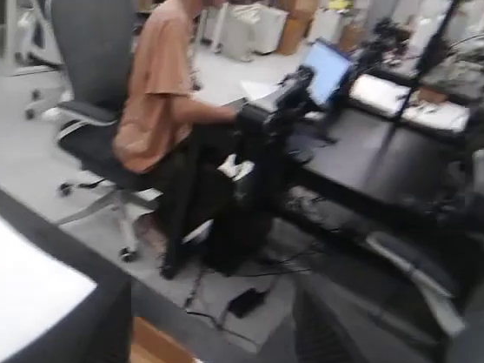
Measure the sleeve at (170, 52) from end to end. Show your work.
Real span ≈ 22.5 cm
Edge pixels: (168, 93), (172, 21)
Span in pixels = √((172 − 168)² + (93 − 21)²) = 72 px
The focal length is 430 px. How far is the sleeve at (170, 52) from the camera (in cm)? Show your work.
Distance = focal length × real span / span in pixels = 430 × 22.5 / 72 = 134.4 cm
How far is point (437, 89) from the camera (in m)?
2.277
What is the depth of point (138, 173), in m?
1.657
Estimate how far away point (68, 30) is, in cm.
162.8
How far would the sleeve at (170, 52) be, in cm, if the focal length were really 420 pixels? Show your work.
Distance = focal length × real span / span in pixels = 420 × 22.5 / 72 = 131.2 cm
